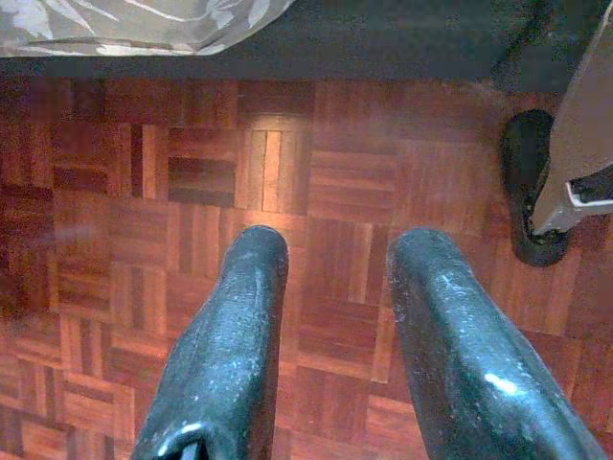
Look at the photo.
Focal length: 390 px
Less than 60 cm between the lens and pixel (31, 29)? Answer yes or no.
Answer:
Yes.
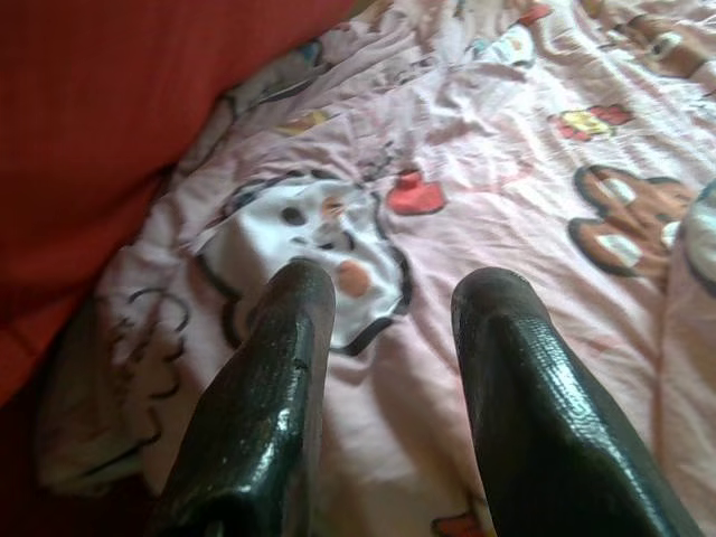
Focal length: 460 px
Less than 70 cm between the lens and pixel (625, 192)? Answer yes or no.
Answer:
Yes.
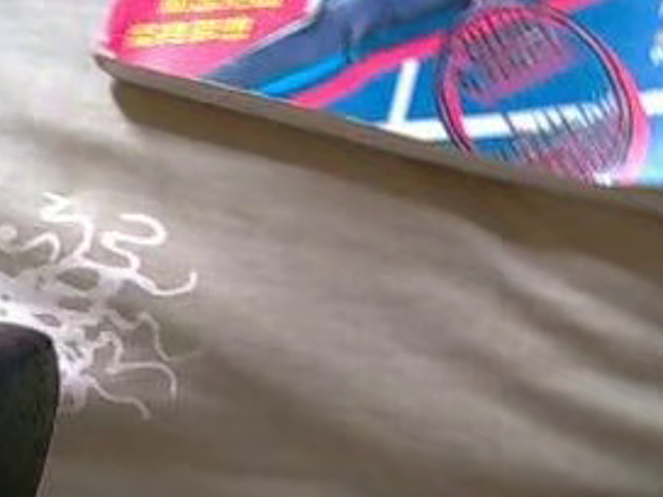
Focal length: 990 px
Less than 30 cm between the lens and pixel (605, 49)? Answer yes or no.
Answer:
Yes.
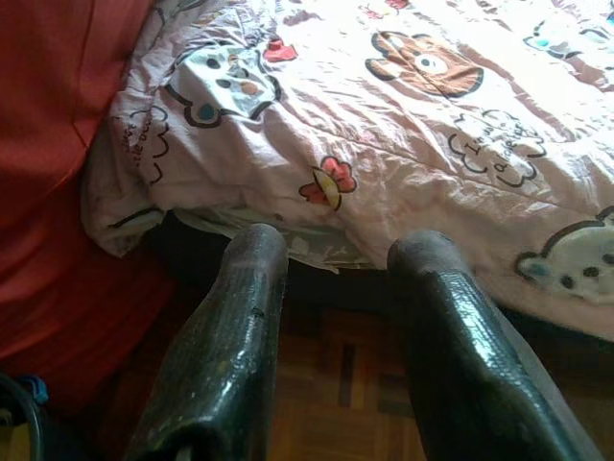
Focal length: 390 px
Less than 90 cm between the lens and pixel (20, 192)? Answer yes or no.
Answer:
Yes.
